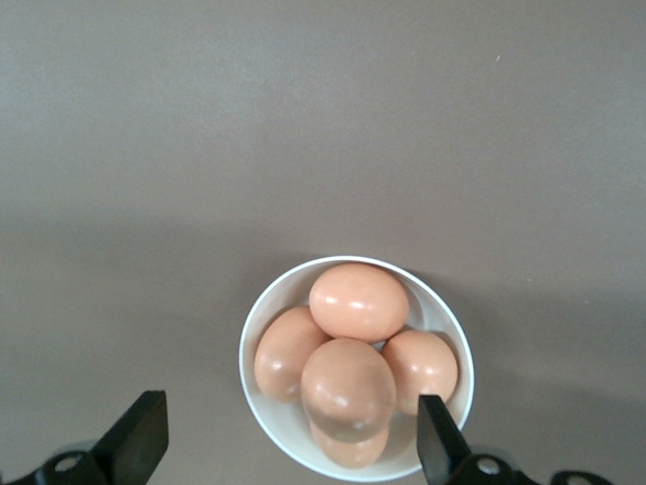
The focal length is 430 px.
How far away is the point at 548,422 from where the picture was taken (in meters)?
0.240

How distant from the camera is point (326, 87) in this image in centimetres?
24.9

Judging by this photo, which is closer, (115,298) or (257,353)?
(257,353)

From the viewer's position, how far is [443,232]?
0.243 m

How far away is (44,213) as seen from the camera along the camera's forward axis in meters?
0.303

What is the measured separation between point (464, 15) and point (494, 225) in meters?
0.114

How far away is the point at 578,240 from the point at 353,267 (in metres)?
0.124

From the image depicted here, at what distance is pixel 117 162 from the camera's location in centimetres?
28.5

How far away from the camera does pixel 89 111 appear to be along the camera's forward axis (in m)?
0.286

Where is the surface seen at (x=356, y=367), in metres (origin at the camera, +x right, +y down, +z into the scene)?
(0.015, 0.055, 0.187)

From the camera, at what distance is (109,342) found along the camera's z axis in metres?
0.303

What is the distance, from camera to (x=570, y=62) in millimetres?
219

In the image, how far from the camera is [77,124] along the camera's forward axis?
289 mm

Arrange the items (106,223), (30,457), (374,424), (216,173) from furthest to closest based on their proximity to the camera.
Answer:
1. (30,457)
2. (106,223)
3. (216,173)
4. (374,424)

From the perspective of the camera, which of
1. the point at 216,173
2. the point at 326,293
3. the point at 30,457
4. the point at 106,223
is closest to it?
the point at 326,293

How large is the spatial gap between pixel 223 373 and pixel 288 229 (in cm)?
10.8

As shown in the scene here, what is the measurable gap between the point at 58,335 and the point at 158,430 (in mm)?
221

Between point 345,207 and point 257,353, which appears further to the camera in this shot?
point 345,207

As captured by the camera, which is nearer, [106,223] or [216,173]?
[216,173]

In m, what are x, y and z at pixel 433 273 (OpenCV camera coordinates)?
(0.064, 0.018, 0.246)

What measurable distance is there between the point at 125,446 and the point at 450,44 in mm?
235

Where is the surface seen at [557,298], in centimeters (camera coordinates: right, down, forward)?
(12.9, 3.1, 23.3)

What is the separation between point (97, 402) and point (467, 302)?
0.890 feet
